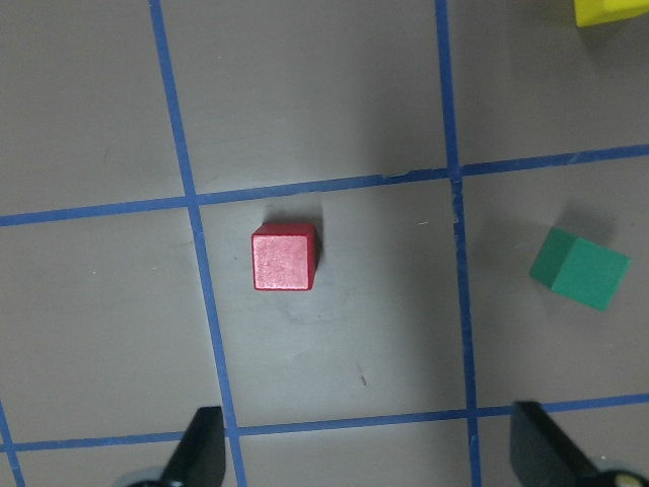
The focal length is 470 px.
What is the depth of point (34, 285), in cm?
45.5
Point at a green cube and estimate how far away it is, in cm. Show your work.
Pixel: (580, 269)
Edges: (568, 296), (590, 241)
Span in the image = √((590 − 568)² + (296 − 241)²) = 59 px
Real span ≈ 4.7 cm
Distance = focal length × real span / span in the image = 470 × 4.7 / 59 = 37.4 cm
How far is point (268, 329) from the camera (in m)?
0.46
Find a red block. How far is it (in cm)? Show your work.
Pixel: (285, 249)
Edges: (253, 256), (316, 256)
Span in the image = 316 − 253 = 63 px
Real span ≈ 5.4 cm
Distance = focal length × real span / span in the image = 470 × 5.4 / 63 = 40.3 cm
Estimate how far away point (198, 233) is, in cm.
43.8
